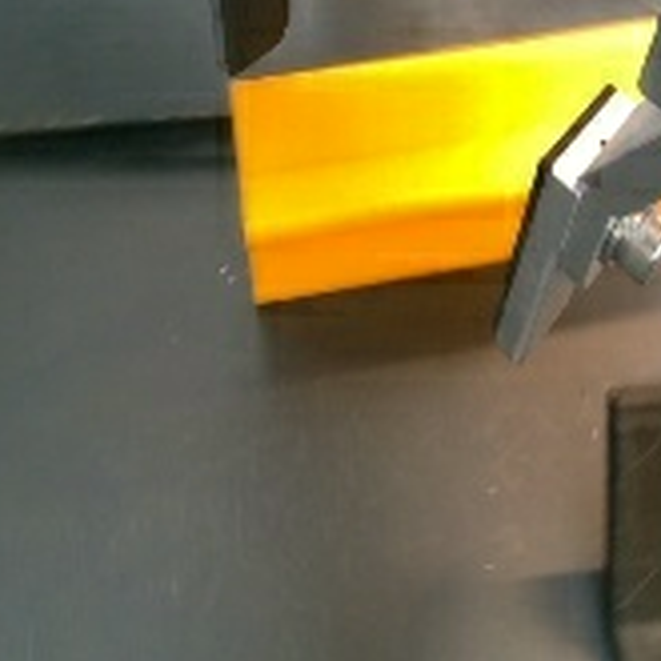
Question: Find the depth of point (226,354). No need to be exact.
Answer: 19 cm

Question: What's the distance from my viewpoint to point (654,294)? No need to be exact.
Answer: 20 cm

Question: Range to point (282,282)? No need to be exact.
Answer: 19 cm

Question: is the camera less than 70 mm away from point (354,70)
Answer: no

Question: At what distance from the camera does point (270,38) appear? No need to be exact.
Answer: 17 cm

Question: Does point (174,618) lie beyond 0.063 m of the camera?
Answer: yes

